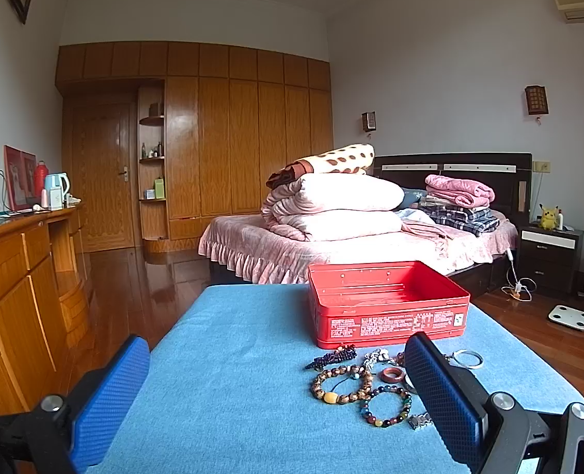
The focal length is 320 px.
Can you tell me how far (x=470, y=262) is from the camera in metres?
1.721

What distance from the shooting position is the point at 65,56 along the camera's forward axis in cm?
252.1

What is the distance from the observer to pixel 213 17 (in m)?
3.269

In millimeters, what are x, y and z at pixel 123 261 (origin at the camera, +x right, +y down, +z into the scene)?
(-1868, 268, 3163)

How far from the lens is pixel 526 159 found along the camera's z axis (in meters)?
2.042

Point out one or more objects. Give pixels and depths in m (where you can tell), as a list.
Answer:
- blue tablecloth (251, 435): 0.268 m
- open red tin box (385, 306): 0.433 m
- red ring (393, 376)
- multicoloured bead bracelet (386, 407)
- brown bead bracelet (341, 386)

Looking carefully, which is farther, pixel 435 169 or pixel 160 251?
pixel 160 251

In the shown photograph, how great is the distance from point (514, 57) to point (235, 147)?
321.0 cm

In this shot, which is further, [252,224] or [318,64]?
[318,64]

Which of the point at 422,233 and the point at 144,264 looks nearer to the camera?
the point at 422,233

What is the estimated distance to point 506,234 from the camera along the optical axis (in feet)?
6.479

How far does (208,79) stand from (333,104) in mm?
1777

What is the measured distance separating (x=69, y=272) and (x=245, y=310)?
1708 mm

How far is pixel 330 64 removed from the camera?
413.8cm

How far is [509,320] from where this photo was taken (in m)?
1.490

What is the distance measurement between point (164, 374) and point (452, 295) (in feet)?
1.565

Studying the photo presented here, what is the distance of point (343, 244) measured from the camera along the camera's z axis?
141.6cm

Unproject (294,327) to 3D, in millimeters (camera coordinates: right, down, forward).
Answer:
(4, 152, 519)
